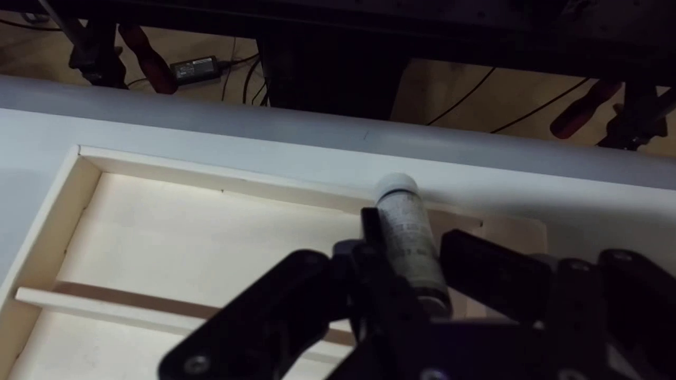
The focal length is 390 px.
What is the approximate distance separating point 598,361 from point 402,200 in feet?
0.339

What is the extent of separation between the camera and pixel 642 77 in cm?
30.5

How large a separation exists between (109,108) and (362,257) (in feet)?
0.817

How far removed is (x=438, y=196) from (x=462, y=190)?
0.018 metres

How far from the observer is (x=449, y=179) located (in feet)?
0.876

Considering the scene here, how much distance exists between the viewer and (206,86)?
113.2 cm

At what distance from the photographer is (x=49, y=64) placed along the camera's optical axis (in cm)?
112.6

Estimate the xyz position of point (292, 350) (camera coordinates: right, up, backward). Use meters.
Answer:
(-0.014, -0.045, -0.109)

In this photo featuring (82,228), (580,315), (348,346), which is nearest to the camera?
(580,315)

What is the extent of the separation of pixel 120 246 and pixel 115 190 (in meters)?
0.038

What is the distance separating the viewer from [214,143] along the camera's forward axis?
270 millimetres

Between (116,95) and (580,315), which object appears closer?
(580,315)

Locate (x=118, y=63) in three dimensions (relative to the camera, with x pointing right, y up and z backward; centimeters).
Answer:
(-18.2, 10.5, -31.7)

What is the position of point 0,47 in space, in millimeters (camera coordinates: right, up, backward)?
(-1001, 425, -1143)

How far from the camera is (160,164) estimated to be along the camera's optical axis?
9.13 inches

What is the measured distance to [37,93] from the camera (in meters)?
0.284

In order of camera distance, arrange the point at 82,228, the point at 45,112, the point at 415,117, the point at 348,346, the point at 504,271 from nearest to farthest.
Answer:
the point at 504,271 < the point at 348,346 < the point at 82,228 < the point at 45,112 < the point at 415,117

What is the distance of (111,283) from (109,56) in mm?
187

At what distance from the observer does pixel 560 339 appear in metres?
0.080

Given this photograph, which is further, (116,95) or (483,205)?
(116,95)

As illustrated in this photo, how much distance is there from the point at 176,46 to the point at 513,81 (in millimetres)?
1033

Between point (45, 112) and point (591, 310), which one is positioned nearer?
point (591, 310)

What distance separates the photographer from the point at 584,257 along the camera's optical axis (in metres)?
0.249
